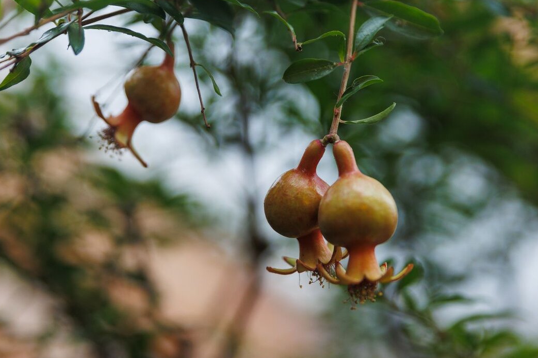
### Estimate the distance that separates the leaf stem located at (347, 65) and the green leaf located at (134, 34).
Around 9.5 cm.

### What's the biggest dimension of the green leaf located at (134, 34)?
Around 4.0 cm.

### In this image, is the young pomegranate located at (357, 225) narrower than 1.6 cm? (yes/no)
No.

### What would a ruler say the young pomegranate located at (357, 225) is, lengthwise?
Around 6.6 cm.

